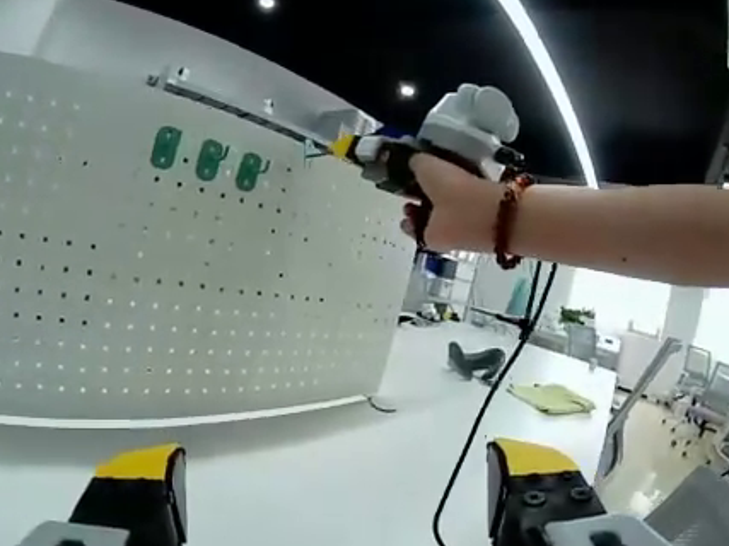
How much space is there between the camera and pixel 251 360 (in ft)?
1.44

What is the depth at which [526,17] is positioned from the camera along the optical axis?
155.3 cm

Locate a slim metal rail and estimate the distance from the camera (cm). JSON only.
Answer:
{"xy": [234, 103], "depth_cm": 212.9}

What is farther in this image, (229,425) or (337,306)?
(337,306)

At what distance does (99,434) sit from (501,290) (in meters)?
5.29

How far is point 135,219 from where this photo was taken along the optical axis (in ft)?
0.99

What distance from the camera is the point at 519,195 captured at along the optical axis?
233 millimetres

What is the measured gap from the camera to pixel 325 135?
3121mm

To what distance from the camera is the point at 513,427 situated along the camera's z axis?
0.64 metres

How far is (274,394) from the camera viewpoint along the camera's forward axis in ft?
1.56

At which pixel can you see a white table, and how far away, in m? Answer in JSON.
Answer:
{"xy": [289, 511], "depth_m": 0.289}

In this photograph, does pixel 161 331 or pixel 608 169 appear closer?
pixel 161 331

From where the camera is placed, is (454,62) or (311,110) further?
(311,110)

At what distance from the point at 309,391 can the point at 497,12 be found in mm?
2852

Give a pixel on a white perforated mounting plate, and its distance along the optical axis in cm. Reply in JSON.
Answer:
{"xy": [116, 287], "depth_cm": 29.9}

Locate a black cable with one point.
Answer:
(475, 427)

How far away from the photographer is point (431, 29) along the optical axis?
2.52 m

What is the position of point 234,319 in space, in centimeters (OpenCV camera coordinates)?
(-15.4, 5.6, 41.0)

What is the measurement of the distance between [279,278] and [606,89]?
138.96 inches

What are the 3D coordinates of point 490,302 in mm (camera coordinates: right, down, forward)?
(1870, 430, 5098)

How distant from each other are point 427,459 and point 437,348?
80.5 cm
